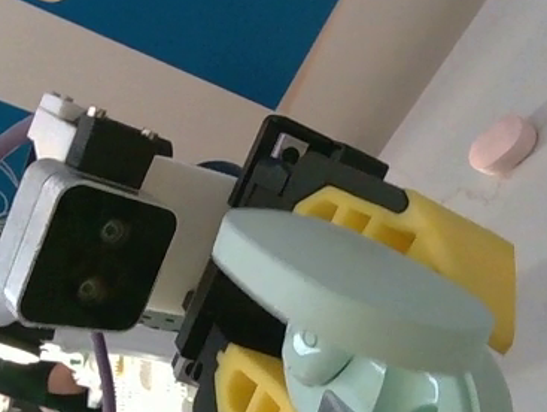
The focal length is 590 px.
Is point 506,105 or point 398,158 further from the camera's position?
point 398,158

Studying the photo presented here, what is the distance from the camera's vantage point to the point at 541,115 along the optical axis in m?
0.547

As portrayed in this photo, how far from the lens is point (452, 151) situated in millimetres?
638

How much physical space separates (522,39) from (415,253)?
0.540 metres

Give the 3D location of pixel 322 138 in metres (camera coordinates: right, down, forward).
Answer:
(0.016, -0.022, 0.195)

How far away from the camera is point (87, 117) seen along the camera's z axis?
15.8 cm

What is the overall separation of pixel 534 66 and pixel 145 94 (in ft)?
1.396

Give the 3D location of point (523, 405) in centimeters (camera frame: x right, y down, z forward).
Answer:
(19.2, 15.4, 45.7)

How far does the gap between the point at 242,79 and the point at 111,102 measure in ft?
0.538

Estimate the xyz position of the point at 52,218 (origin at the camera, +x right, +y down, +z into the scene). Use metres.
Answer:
(-0.055, 0.003, 0.143)

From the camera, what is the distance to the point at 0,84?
0.677 m

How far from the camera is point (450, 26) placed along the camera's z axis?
2.444 feet

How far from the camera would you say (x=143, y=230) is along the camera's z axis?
16.2cm

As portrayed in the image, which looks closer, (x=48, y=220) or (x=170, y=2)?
(x=48, y=220)

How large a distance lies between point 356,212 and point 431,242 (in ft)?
0.075

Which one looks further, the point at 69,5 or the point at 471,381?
the point at 69,5

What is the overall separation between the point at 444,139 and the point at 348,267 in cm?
58.4

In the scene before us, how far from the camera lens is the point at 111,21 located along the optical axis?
0.665 meters

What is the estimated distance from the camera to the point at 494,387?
108mm

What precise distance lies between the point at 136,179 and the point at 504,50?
54.9 cm

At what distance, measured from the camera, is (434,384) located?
0.362ft

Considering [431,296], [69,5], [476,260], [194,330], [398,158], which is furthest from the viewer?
[398,158]

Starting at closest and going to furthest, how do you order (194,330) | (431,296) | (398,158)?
(431,296) → (194,330) → (398,158)
